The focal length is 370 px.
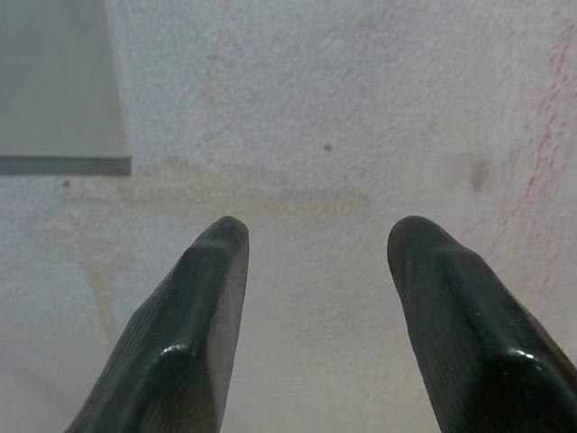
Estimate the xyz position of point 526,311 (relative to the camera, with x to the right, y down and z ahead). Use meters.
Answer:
(0.040, 0.017, 0.062)

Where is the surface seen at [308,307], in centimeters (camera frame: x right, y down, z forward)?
(1.0, 4.9, 19.0)

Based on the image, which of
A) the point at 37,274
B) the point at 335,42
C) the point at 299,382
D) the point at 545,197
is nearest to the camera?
the point at 335,42

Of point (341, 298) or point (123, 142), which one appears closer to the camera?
point (123, 142)

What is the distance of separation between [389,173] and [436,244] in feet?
0.278

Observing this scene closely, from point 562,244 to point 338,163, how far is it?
4.49 inches

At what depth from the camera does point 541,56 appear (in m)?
0.141

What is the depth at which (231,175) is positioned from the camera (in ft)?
0.534

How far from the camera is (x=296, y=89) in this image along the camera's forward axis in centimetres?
14.7

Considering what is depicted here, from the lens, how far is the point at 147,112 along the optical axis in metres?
0.152

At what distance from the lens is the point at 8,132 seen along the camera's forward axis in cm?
15.5

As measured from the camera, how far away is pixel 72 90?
0.147 metres

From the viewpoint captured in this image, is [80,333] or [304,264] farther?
[80,333]

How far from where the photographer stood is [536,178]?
160 mm

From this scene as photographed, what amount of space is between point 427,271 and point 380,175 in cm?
9.0

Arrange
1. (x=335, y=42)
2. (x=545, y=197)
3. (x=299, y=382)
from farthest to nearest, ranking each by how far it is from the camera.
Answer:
(x=299, y=382)
(x=545, y=197)
(x=335, y=42)

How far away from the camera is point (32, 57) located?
5.60 inches

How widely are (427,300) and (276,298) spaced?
4.74 inches

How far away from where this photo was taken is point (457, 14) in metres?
0.136

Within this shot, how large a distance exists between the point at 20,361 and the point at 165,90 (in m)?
0.182

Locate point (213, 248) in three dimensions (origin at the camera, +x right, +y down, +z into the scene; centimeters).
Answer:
(-1.6, 0.8, 7.7)

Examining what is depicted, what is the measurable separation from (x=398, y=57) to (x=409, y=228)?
81 mm
